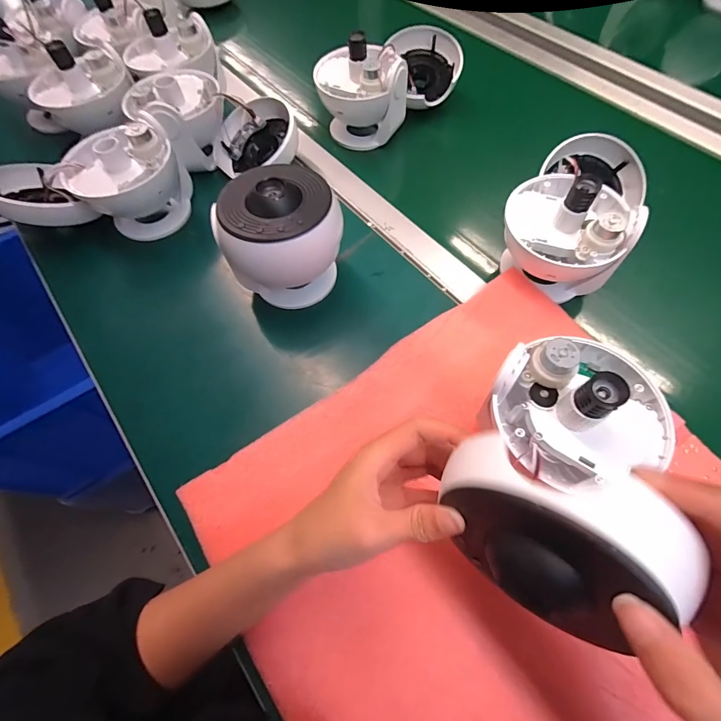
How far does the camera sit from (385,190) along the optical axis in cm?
62.8

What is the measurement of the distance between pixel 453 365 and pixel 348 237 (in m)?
0.214

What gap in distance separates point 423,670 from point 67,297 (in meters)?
0.502

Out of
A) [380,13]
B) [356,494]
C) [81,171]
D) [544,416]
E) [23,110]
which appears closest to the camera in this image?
[356,494]

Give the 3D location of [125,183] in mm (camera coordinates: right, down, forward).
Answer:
(-252, -192, 418)

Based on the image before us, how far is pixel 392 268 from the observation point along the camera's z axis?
1.439 ft

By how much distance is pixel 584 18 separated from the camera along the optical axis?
0.892 metres

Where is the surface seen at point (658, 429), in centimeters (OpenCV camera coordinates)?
(20.9, 4.8, 24.8)

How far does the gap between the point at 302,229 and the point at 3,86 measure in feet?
1.834

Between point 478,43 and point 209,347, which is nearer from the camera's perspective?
point 209,347

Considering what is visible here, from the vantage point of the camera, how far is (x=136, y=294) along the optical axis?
42.9 cm

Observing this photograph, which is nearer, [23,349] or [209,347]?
[209,347]

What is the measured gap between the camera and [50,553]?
1088 mm

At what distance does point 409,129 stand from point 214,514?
601mm

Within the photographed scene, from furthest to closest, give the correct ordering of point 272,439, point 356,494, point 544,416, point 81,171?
point 81,171 > point 272,439 > point 544,416 > point 356,494

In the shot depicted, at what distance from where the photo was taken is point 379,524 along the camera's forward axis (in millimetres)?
197

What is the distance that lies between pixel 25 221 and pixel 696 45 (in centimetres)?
125.4

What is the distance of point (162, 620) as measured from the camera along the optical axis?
0.746 feet

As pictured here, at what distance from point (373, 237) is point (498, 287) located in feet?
0.539

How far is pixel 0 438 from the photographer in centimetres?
54.5

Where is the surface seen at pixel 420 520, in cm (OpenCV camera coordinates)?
(3.3, 8.6, 19.6)

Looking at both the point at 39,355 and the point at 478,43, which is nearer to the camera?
the point at 478,43

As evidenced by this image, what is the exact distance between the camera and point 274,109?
51.1cm
